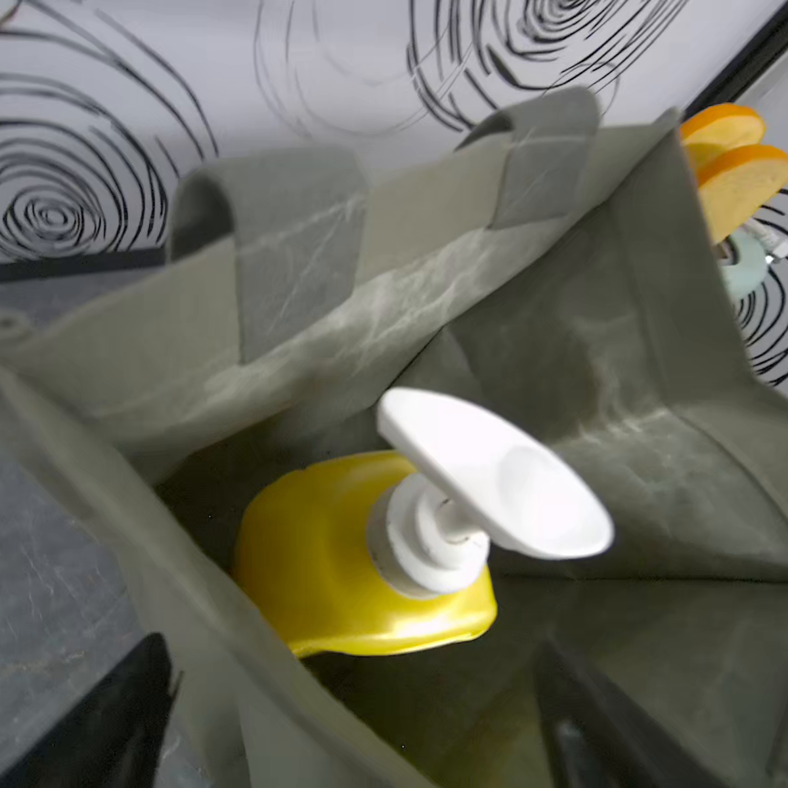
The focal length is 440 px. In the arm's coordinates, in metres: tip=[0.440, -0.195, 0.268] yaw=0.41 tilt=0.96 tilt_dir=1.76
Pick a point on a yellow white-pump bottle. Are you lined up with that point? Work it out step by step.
Yellow white-pump bottle: pixel (360, 570)
Going straight down, the gripper lands at: (294, 642)
Gap right in the picture ≈ 0.020 m
Gap up in the picture ≈ 0.020 m
Picture right, in the arm's axes = (cos(yaw), sin(yaw)) = (cos(0.41), sin(0.41)) = (0.917, 0.399)
Picture up, in the arm's axes = (-sin(yaw), cos(yaw)) = (-0.399, 0.917)
Move = gap right × picture right + gap up × picture up = 0.020 × (0.917, 0.399) + 0.020 × (-0.399, 0.917) = (0.010, 0.026) m
New position = tip + move = (0.440, -0.195) + (0.010, 0.026) = (0.450, -0.169) m
Length of the move = √(0.010² + 0.026²) = 0.028 m
Lined up (within 0.02 m)? 0.028 ≥ 0.02, so no
